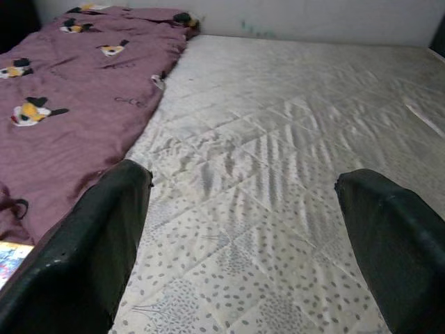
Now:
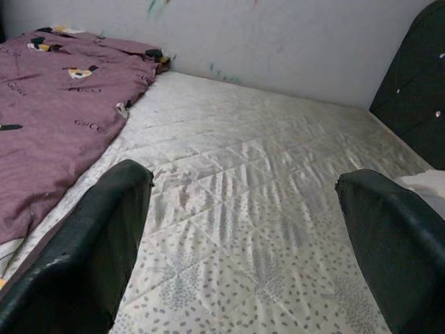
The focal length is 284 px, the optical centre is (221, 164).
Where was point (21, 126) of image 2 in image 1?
[67, 110]
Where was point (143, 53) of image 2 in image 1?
[171, 19]
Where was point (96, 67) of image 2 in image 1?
[127, 41]
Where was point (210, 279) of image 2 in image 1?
[264, 244]
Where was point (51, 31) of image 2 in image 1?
[79, 11]
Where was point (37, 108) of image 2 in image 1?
[78, 90]
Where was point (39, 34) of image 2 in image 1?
[69, 16]
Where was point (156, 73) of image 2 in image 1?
[187, 38]
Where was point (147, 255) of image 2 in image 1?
[200, 223]
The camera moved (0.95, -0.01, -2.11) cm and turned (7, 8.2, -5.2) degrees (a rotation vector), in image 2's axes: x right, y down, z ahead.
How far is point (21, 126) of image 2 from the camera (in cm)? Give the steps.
Match in image 1: (67, 110)
Lens distortion: small
With the camera's turn undone = (67, 110) rotated by (-7, -8.2, 5.2) degrees = (18, 125)
Disparity in x = 18 - 21 = -3 px, too small to triangulate
Estimated depth: about 70.1 cm
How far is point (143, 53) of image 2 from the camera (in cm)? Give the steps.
Match in image 1: (171, 19)
Lens distortion: small
With the camera's turn undone = (171, 19) rotated by (-7, -8.2, 5.2) degrees = (143, 51)
Disparity in y = 51 - 53 = -2 px, too small to triangulate
Estimated depth: about 124.1 cm
